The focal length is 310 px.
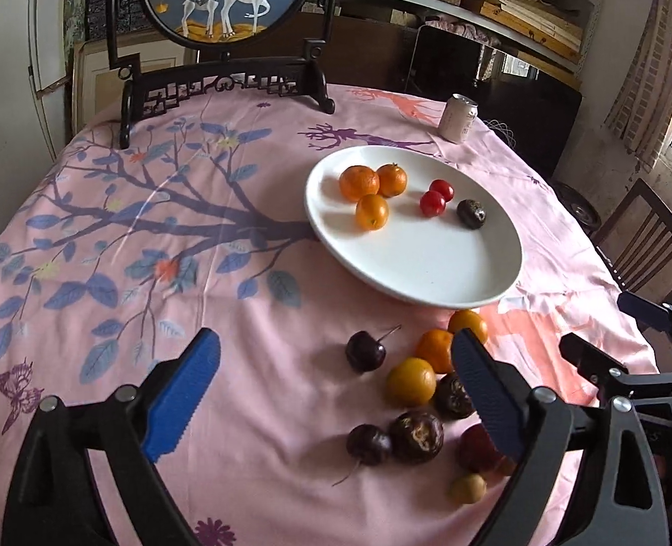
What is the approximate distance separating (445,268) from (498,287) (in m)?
0.06

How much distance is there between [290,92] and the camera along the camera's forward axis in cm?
53.7

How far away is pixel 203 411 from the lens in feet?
0.62

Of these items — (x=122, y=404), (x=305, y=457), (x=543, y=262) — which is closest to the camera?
(x=122, y=404)

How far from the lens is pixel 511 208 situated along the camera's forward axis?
0.42 metres

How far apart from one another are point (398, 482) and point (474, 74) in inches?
54.80

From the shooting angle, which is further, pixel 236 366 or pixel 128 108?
pixel 128 108

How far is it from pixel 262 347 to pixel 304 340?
1.33 inches

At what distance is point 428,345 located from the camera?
22.6cm

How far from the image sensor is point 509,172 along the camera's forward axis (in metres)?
0.49

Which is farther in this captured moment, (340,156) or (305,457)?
(340,156)

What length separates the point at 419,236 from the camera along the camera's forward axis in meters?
0.33

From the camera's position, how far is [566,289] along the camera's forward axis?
32.7cm

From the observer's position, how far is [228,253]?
27.9cm

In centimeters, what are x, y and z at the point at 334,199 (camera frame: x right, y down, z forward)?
(-0.2, -8.3, 34.2)

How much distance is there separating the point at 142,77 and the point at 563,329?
2.297 feet

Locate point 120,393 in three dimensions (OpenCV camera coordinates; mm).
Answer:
(-60, 36, 67)

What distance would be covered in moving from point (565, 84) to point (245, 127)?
5.105 feet

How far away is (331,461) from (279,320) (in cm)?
11.8

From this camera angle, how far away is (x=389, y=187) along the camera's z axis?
1.151 feet

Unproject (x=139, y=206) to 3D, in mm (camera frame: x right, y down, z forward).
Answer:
(-226, -71, 299)

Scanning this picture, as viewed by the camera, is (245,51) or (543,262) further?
(245,51)

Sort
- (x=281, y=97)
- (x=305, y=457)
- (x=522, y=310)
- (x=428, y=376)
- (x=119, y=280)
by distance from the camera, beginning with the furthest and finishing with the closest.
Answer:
(x=281, y=97)
(x=522, y=310)
(x=119, y=280)
(x=428, y=376)
(x=305, y=457)
